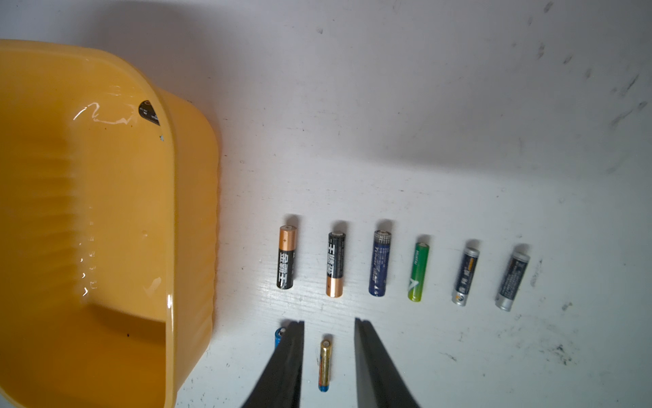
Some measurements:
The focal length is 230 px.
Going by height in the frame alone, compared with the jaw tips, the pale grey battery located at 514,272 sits higher.
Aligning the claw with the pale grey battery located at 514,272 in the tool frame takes 0.138 metres right and 0.030 metres down.
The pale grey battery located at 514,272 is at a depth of 0.167 metres.
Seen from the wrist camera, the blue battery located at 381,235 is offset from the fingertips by 0.041 metres right.
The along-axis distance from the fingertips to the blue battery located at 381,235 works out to 0.081 metres.
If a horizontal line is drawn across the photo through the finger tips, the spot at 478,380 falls below it.
